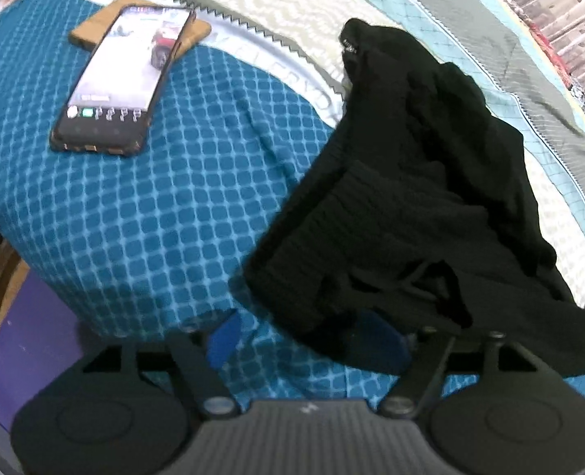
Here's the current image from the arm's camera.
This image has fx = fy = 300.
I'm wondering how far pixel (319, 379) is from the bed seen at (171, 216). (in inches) 5.4
